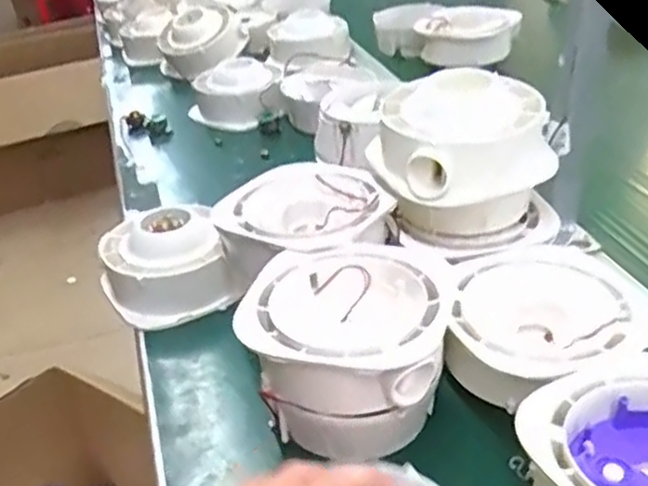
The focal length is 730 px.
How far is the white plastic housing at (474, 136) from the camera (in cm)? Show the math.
Edges: (366, 156), (558, 156)
Actual span: about 15.5 cm
Span in pixels = 558 - 366 = 192 px
Depth = focal length * actual span / span in pixels = 730 * 15.5 / 192 = 58.9 cm
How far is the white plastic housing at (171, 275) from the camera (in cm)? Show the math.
Edges: (102, 288), (223, 246)
Actual span: about 12.0 cm
Span in pixels = sqrt((223 - 102)^2 + (288 - 246)^2) = 128 px
Depth = focal length * actual span / span in pixels = 730 * 12.0 / 128 = 68.4 cm
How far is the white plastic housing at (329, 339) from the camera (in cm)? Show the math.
Edges: (231, 323), (448, 322)
Actual span: about 15.6 cm
Span in pixels = sqrt((448 - 231)^2 + (323 - 322)^2) = 217 px
Depth = focal length * actual span / span in pixels = 730 * 15.6 / 217 = 52.5 cm
